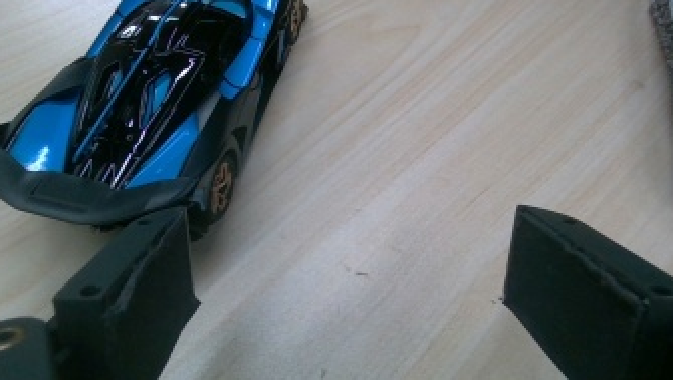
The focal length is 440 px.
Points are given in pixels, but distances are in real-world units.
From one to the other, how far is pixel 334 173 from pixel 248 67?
0.158 ft

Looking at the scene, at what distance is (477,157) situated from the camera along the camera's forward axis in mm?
167

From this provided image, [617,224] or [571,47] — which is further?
[571,47]

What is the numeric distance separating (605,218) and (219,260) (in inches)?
5.17

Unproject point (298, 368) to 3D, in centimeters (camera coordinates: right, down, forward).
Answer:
(-1.1, 5.0, 12.1)

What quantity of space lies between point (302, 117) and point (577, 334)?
12.2cm

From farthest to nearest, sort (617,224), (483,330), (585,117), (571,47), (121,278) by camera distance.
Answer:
(571,47)
(585,117)
(617,224)
(483,330)
(121,278)

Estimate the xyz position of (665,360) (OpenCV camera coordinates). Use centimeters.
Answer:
(4.7, 2.5, 6.5)

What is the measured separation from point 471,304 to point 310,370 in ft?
0.173

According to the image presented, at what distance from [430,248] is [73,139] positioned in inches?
4.54

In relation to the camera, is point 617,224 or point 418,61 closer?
point 617,224

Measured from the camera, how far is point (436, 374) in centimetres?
12.2

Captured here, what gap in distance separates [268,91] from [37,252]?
0.324 ft

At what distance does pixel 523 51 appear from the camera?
0.664ft

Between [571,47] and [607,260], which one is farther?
[571,47]

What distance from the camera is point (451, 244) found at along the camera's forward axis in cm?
14.6

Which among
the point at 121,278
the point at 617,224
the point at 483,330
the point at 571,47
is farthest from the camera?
the point at 571,47

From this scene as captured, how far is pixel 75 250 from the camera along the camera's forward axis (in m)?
0.134

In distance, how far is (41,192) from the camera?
0.355ft

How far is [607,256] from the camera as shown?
7.4 centimetres

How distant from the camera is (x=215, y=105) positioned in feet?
0.447

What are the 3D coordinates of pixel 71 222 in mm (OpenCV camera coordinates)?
(-68, 8, 107)

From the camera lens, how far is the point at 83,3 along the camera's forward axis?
0.670ft
